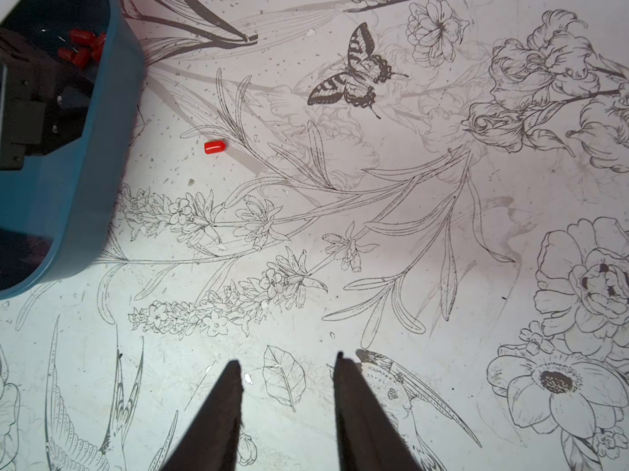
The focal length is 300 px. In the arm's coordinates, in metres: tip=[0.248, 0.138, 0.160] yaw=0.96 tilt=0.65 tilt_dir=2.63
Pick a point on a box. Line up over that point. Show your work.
Box: pixel (96, 157)
Spot straight below the gripper: (303, 311)
Error right in the image ≈ -0.154 m
Error up in the image ≈ 0.107 m
Image right, in the arm's axes = (cos(yaw), sin(yaw)) = (cos(0.96), sin(0.96)) = (0.574, 0.819)
Image up, in the arm's axes = (-sin(yaw), cos(yaw)) = (-0.819, 0.574)
Move = error right · image right + error up · image up = -0.154 · (0.574, 0.819) + 0.107 · (-0.819, 0.574) = (-0.176, -0.065) m
New position = tip + move = (0.248, 0.138) + (-0.176, -0.065) = (0.072, 0.073) m
Length of the move = √((-0.176)² + (-0.065)²) = 0.188 m
Lined up before moving (within 0.02 m)? 0.188 ≥ 0.02, so no
